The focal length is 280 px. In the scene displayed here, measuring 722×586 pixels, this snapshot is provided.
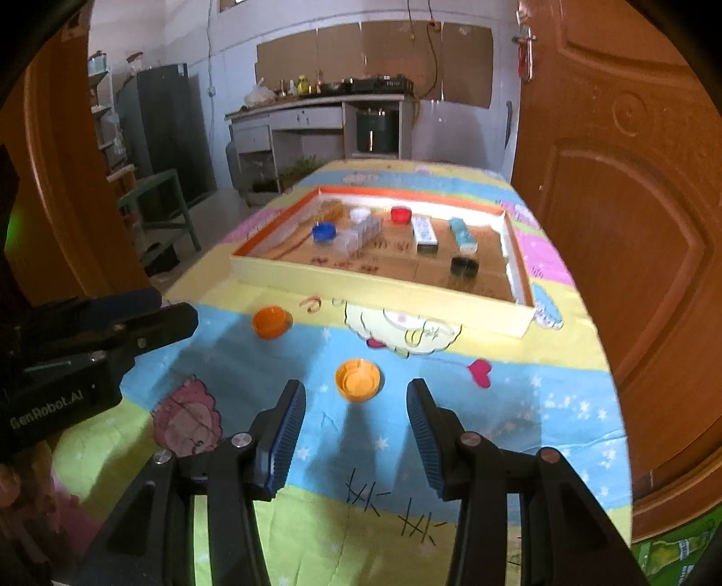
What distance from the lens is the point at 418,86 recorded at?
135.8 centimetres

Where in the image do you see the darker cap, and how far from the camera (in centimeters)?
(271, 321), 22.9 centimeters

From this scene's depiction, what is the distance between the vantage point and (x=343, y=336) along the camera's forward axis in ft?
0.737

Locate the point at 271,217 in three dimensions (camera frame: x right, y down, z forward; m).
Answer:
(-0.144, -0.160, 0.420)

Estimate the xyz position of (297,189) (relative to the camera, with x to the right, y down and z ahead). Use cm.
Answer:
(-13.0, -26.3, 53.3)

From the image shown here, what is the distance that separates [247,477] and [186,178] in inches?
116.96

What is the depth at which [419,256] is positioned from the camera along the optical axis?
11.94 inches

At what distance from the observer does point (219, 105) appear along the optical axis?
178.6 centimetres

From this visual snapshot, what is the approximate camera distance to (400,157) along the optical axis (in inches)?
53.55

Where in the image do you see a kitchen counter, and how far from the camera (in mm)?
[316,108], 1250 mm

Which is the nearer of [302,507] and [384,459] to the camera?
[302,507]

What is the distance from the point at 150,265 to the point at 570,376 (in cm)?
175.0

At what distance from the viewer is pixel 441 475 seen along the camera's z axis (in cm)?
6.7

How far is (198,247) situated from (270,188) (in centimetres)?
71.0

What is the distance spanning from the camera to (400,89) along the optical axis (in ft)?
3.506

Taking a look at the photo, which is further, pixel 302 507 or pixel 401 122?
pixel 401 122

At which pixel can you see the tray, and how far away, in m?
(374,288), 0.233 m

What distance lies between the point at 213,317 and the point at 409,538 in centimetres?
25.1

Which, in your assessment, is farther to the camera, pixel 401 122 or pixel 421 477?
pixel 401 122

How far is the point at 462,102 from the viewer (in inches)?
53.47
